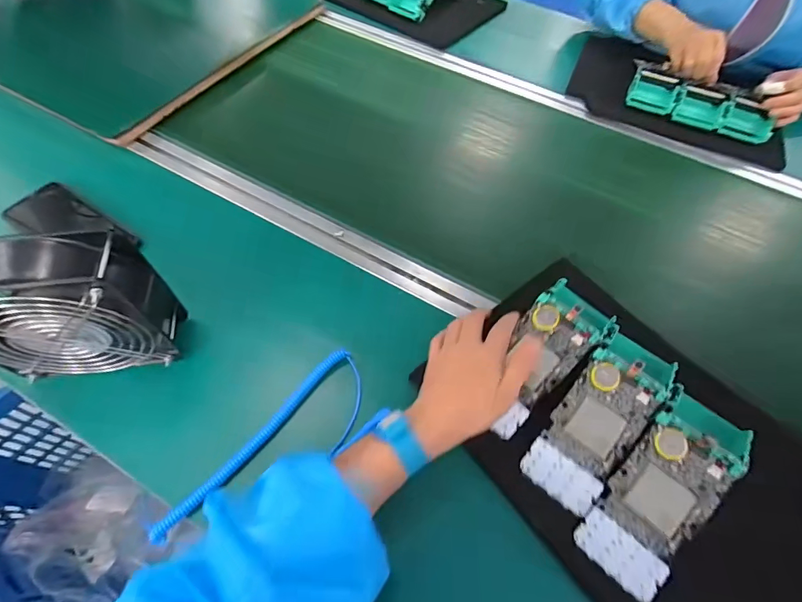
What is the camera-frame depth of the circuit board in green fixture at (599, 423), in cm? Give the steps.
Edge pixels: (649, 351), (548, 495)
Physical size parallel to the image plane ≈ 16.4 cm
Apparent size = √((649 − 548)² + (495 − 351)²) = 176 px
Focal length ≈ 410 px
Distance from the camera = focal length × physical size ÷ apparent size = 410 × 16.4 ÷ 176 = 38.2 cm
